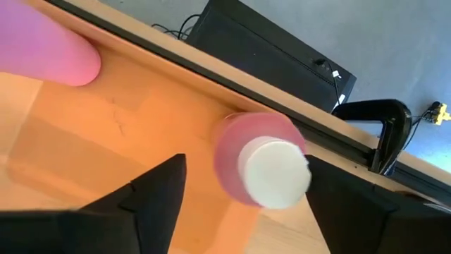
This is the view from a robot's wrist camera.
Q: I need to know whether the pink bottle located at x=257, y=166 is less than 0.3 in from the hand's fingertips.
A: no
